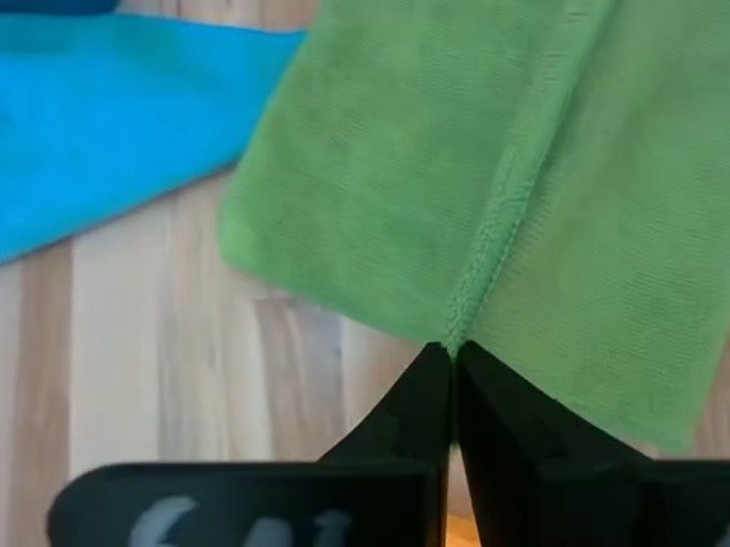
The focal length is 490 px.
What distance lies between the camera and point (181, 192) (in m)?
0.242

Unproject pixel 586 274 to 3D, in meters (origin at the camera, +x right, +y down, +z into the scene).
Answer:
(0.086, 0.000, 0.184)

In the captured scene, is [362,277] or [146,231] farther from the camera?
[146,231]

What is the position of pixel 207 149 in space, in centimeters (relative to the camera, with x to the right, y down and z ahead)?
(-7.2, -5.7, 23.3)

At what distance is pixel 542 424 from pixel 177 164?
0.215m

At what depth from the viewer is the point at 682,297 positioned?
17.8 cm

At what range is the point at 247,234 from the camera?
222mm

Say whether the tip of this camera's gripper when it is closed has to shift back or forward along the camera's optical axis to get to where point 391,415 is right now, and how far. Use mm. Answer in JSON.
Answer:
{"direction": "back", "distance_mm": 38}

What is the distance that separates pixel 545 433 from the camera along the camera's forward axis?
0.205 ft

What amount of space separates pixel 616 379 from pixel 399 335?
0.087 metres

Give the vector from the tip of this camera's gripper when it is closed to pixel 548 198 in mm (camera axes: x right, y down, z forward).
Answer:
(53, -49, 78)

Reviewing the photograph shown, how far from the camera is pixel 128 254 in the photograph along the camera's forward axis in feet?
0.798

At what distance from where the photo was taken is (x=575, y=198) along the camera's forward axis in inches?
7.34

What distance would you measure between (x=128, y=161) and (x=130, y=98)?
0.030 metres

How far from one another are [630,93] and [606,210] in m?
0.049

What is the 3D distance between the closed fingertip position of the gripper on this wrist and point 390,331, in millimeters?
101

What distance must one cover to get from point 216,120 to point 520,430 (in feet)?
0.699

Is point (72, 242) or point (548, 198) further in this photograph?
point (72, 242)

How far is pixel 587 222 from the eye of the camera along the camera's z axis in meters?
0.186

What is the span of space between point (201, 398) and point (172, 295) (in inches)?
1.96

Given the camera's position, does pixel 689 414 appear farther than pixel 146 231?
No

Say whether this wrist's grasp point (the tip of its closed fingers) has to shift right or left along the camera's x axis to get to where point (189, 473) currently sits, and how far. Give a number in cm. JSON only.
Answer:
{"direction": "left", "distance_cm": 3.1}

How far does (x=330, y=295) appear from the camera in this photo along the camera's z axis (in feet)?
0.692

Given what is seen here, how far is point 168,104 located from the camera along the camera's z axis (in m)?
0.237

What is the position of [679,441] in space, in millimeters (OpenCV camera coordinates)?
(120, 65, 178)
